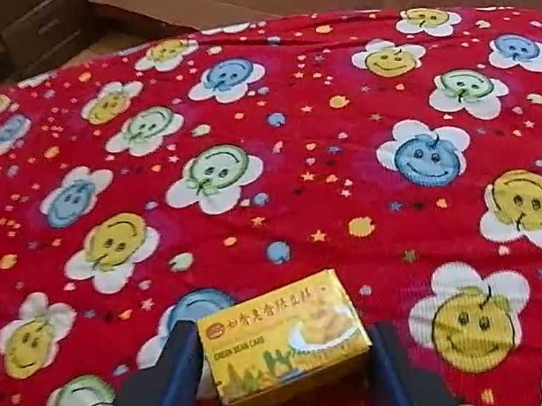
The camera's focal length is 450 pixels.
How long would a straight line from the yellow green-bean-cake box located at (291,339) to the cloth located at (353,153) be? Answer in inches. 3.7 inches
Need the yellow green-bean-cake box located at (291,339)'s length. Answer in inches. 1.6 inches
The yellow green-bean-cake box located at (291,339) width? Answer in inches. 1.1 inches
Okay, the cloth located at (353,153) versus the yellow green-bean-cake box located at (291,339): which one's closer to the camera? the yellow green-bean-cake box
